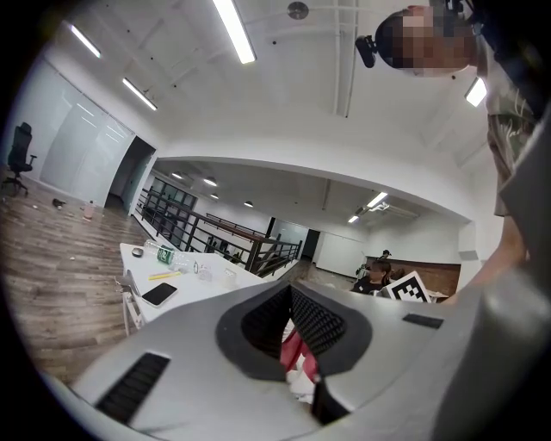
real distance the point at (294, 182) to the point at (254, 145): 3.1m
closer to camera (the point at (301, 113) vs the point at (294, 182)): the point at (301, 113)
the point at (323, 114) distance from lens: 1.9m
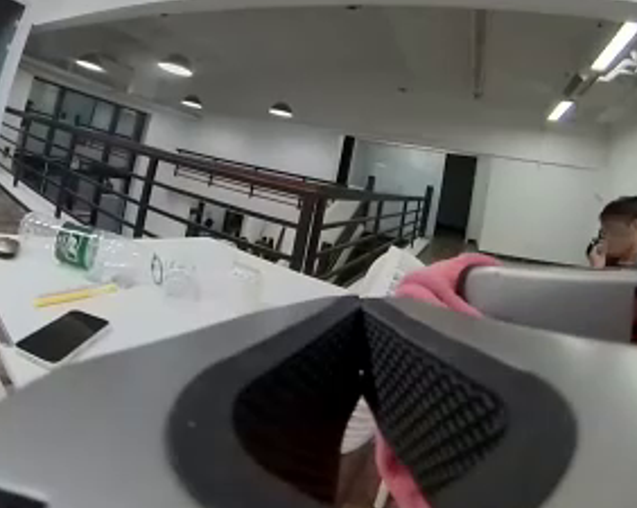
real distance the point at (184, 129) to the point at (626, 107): 8.5m
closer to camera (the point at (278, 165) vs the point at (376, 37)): the point at (376, 37)
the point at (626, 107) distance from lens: 3.8m
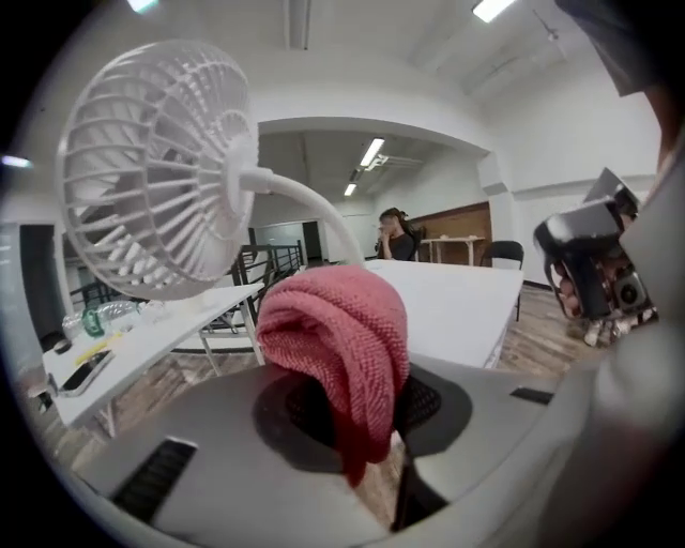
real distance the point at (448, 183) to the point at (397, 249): 2.7m
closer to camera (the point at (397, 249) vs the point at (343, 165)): the point at (397, 249)
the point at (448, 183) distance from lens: 2.9m
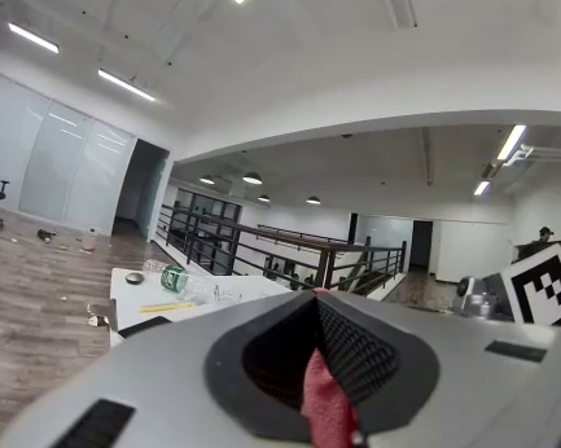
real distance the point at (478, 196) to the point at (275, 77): 5.8m
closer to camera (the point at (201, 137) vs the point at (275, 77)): the point at (275, 77)
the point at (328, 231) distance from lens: 5.0m
